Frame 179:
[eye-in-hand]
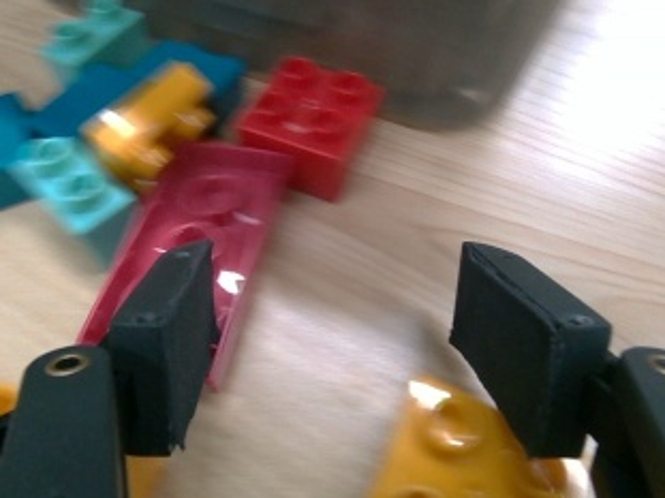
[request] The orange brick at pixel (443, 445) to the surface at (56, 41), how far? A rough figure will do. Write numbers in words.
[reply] Sixteen centimetres
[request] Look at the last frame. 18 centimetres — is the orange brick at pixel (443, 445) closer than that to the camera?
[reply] Yep
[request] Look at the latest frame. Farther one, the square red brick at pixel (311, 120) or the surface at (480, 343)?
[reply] The square red brick at pixel (311, 120)
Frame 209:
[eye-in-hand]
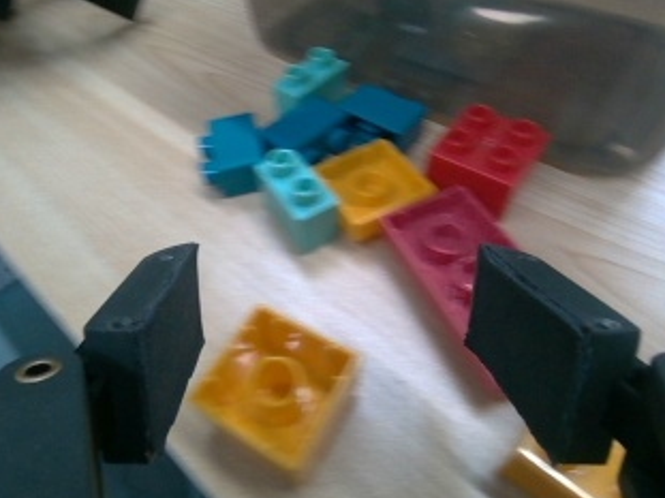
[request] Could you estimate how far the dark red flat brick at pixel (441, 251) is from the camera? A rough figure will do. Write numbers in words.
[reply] Fifteen centimetres
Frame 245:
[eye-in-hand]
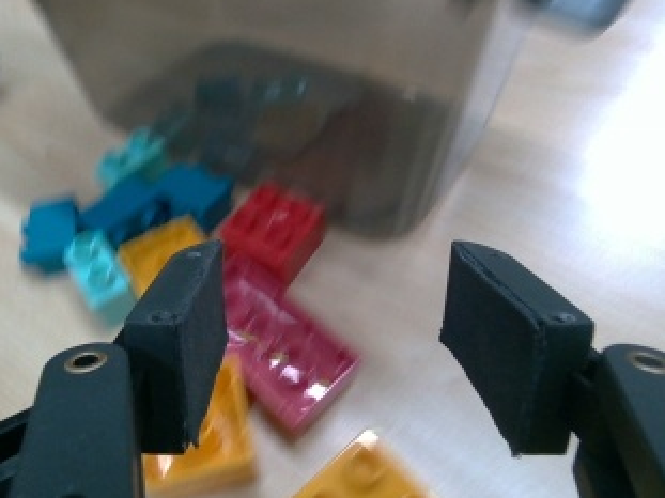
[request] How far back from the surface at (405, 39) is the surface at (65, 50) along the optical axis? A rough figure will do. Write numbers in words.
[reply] Nine centimetres
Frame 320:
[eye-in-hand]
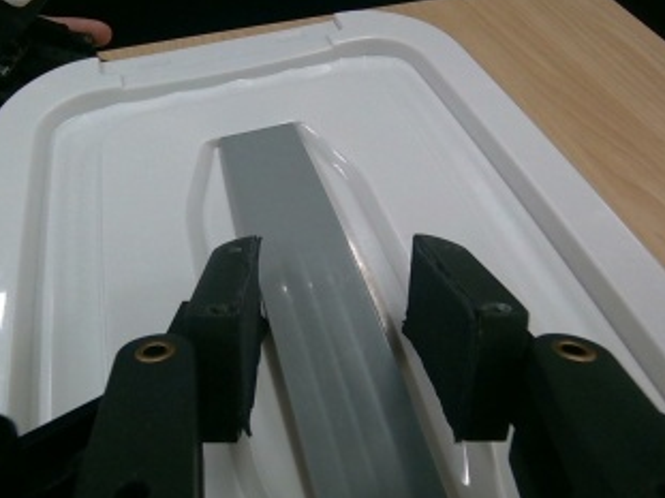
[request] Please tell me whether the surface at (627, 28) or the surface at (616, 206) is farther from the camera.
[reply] The surface at (627, 28)
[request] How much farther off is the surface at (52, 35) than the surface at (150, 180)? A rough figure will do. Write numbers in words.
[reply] Eight centimetres
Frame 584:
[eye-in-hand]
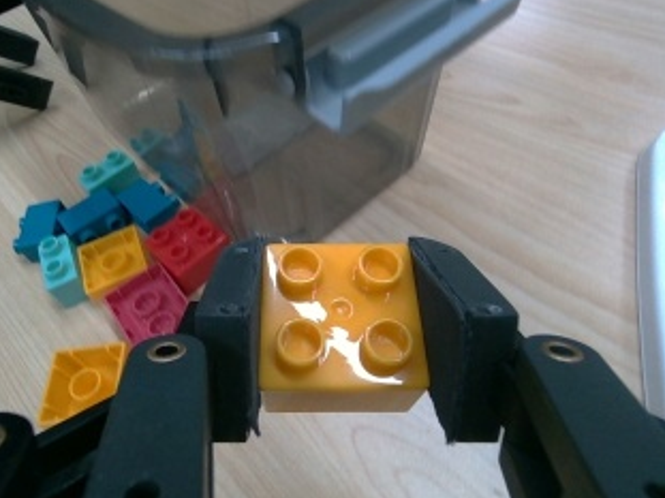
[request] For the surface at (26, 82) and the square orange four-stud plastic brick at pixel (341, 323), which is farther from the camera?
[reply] The surface at (26, 82)
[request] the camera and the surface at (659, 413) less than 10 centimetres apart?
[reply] Nope
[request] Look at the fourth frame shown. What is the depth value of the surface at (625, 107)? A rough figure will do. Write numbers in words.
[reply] Thirty-six centimetres
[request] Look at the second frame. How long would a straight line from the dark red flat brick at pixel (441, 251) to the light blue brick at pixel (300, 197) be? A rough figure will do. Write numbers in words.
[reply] Five centimetres
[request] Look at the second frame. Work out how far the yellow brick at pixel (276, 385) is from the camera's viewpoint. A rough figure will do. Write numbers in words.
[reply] Thirteen centimetres
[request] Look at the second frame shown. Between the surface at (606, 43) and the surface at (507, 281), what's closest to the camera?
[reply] The surface at (507, 281)
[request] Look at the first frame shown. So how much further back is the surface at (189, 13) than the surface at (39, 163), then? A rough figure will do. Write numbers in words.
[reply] Four centimetres
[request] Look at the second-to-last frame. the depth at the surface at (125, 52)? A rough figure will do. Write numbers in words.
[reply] Thirty-eight centimetres
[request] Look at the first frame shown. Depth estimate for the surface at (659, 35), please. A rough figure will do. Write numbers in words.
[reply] Eighteen centimetres
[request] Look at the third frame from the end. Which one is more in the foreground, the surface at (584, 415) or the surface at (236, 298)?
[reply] The surface at (584, 415)
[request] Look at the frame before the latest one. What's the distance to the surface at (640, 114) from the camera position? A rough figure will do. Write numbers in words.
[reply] Thirty-six centimetres
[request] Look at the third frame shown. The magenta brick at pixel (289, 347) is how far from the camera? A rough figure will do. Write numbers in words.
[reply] Sixteen centimetres
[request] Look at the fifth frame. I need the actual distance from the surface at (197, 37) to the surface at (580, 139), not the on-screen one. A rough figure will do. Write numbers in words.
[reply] Twenty-three centimetres
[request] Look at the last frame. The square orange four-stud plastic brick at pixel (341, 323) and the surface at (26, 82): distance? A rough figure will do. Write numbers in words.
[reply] Thirty-four centimetres
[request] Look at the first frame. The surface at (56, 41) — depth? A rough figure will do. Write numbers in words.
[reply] Fourteen centimetres
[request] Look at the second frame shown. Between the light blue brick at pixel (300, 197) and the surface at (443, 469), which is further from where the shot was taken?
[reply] The light blue brick at pixel (300, 197)
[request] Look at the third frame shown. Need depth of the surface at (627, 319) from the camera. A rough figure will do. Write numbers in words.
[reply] Eighteen centimetres
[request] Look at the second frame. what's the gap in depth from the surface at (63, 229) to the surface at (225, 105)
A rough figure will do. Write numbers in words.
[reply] Four centimetres
